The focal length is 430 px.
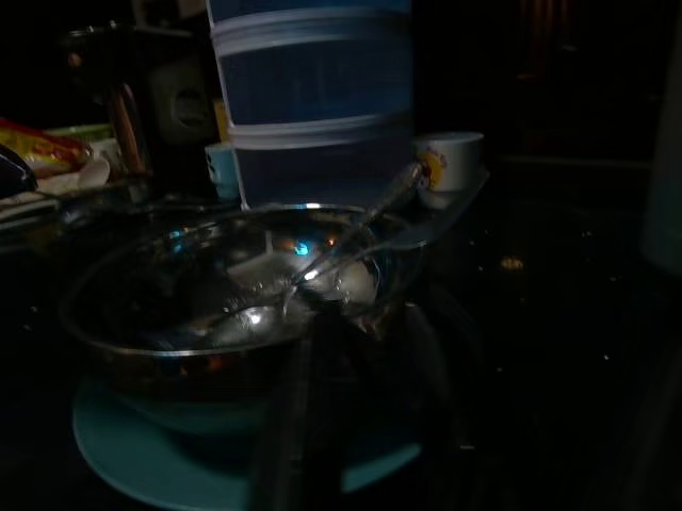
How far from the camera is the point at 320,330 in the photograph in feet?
0.325

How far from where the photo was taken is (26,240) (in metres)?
0.544

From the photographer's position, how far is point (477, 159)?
0.500 metres

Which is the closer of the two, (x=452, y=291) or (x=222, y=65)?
(x=452, y=291)

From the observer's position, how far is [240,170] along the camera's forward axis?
0.529m

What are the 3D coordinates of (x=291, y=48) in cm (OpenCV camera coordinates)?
(-5.3, -20.9, 46.2)

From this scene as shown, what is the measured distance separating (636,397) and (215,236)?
239 mm

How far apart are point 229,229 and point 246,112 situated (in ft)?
0.967

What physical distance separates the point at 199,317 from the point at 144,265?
0.128ft

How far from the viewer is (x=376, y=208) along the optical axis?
244 millimetres

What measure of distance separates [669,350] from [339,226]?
206mm

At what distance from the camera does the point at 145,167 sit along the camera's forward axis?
0.696m

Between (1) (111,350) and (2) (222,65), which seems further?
(2) (222,65)

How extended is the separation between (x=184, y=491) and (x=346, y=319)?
102 mm

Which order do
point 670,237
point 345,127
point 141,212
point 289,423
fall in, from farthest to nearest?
point 141,212
point 345,127
point 670,237
point 289,423

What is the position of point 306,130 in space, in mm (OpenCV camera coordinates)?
(-37, -120, 460)

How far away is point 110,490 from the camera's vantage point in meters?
0.167

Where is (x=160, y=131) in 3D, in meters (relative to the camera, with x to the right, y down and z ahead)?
(-0.292, -0.178, 0.688)

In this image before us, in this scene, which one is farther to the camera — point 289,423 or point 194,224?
point 194,224

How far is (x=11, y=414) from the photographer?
0.713ft

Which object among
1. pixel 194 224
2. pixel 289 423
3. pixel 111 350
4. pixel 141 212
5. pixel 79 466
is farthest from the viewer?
pixel 141 212

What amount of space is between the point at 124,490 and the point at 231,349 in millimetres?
83

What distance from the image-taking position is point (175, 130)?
701 millimetres
